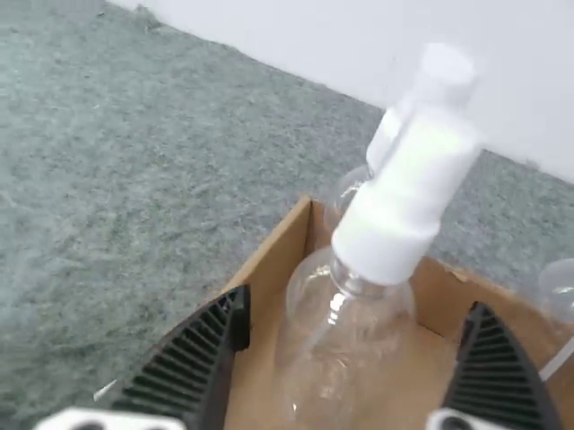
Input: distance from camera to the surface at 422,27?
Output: about 0.383m
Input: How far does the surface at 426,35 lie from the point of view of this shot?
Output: about 0.387m
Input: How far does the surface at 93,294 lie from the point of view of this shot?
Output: about 0.247m
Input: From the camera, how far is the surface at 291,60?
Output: about 0.464m
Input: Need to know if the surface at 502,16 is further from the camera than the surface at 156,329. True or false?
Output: true
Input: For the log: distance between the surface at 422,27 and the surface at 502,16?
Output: about 0.068m
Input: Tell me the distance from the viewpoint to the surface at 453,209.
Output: about 0.362m
